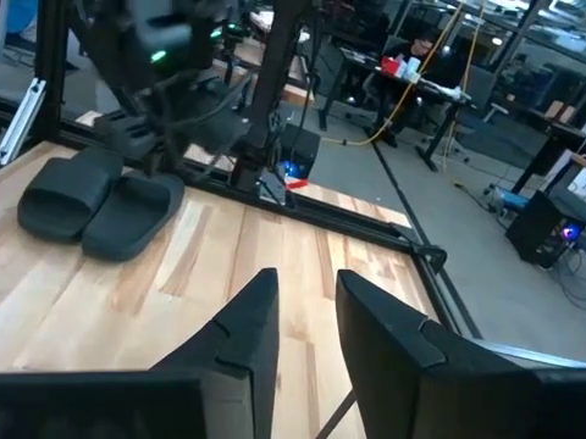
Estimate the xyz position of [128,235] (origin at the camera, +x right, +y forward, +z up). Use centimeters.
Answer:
(-22.0, 52.5, -2.2)

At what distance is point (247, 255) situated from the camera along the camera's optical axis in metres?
0.62

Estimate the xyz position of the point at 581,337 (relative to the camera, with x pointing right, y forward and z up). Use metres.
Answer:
(1.865, 2.625, -0.762)

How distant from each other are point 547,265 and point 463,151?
199.6cm

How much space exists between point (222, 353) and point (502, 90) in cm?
532.1

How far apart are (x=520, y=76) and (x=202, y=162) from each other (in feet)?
15.77

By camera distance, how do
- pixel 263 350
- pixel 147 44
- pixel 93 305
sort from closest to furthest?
pixel 263 350 → pixel 147 44 → pixel 93 305

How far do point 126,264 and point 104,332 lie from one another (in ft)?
0.37

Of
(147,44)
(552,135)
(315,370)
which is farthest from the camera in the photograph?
(552,135)

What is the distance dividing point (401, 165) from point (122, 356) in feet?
14.12

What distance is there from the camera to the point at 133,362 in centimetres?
40.3

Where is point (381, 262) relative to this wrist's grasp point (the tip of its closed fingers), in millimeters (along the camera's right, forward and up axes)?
(159, 646, -63)

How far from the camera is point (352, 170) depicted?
3.69m

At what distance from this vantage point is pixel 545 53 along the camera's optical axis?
4.39 m

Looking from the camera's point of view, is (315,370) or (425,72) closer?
(315,370)

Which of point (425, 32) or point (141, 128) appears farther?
point (425, 32)

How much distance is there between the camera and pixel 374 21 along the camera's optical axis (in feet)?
14.40

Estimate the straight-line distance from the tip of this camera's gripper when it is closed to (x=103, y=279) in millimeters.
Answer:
442

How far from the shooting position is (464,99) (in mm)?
4438

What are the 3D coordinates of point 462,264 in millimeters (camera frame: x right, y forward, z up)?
(1223, 2927, -322)

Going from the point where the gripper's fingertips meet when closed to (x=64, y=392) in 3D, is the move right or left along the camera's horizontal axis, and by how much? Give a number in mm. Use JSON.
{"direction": "left", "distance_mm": 27}

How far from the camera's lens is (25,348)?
1.222ft

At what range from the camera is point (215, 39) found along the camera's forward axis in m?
0.38

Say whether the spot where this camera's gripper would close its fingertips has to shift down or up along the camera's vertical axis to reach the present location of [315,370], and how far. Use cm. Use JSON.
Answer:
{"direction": "down", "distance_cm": 16.5}

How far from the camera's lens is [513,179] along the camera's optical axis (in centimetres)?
477.0

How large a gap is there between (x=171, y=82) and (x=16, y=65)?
349.8 centimetres
